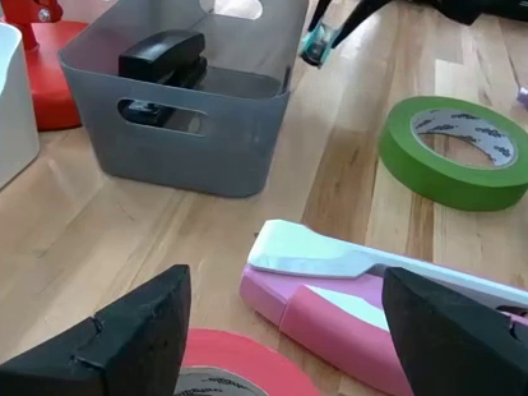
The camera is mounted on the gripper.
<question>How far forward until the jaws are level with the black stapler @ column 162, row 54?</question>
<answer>239 millimeters</answer>
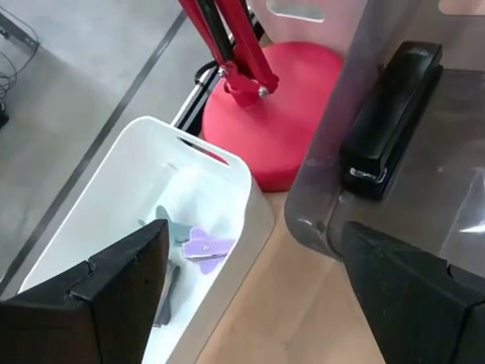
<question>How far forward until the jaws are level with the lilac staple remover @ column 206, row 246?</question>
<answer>131 millimeters</answer>
